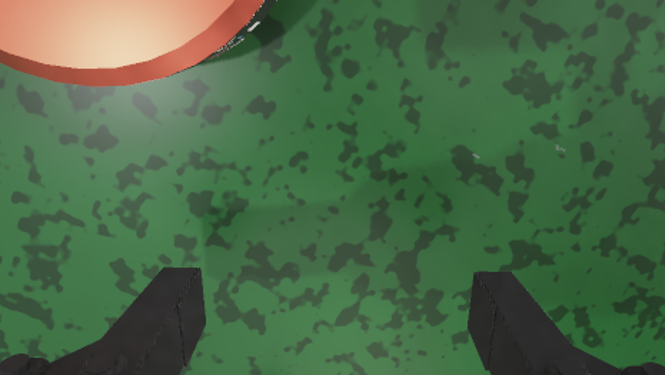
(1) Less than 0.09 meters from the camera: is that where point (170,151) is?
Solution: No
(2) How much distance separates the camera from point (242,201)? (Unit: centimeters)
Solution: 13.8 centimeters
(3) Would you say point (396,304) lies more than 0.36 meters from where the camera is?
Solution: No
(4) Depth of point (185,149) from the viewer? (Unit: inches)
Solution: 5.2 inches
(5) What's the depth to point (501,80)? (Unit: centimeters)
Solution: 12.9 centimeters
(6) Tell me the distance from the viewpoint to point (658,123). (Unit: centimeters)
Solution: 13.6 centimeters
